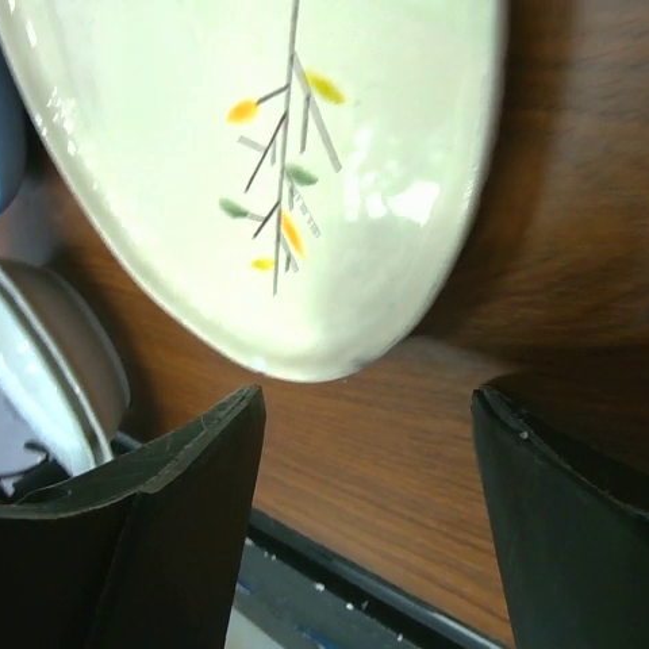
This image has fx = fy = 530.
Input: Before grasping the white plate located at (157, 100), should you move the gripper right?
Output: Nope.
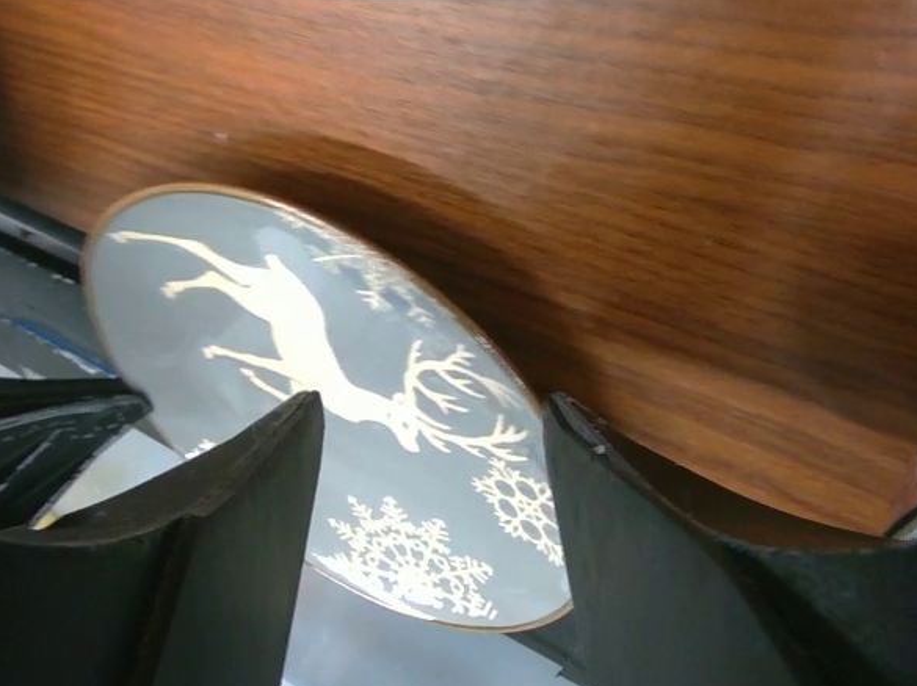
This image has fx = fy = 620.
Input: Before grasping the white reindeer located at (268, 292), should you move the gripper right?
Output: Nope.
